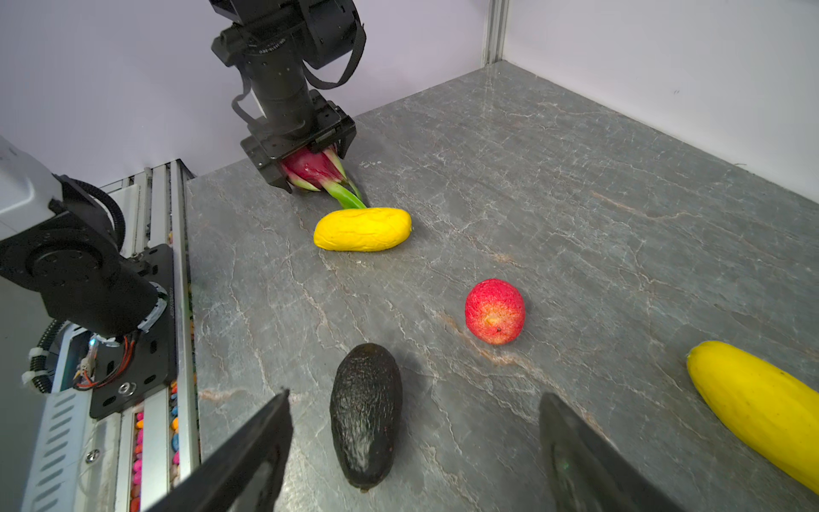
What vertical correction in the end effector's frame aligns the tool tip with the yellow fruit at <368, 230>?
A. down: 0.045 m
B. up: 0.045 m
A
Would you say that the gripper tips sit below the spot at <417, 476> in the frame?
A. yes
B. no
B
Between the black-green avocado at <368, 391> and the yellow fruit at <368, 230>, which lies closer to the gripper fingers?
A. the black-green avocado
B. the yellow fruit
A
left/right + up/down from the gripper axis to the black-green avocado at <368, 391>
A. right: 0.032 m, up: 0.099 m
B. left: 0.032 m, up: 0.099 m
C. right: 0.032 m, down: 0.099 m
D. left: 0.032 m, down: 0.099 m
D
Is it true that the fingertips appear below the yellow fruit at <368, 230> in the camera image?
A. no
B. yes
B
